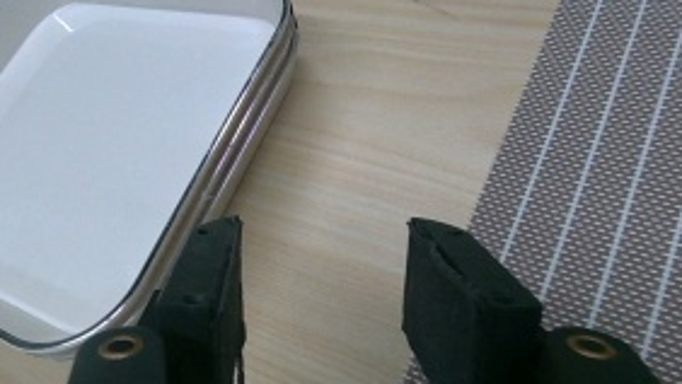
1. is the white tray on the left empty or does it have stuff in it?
Empty
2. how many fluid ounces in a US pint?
A US pint is 16 US fluid ounces.
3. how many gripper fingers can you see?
There are two gripper fingers in view.
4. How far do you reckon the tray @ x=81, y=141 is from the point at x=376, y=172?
12.4 centimeters
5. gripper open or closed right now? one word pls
Open
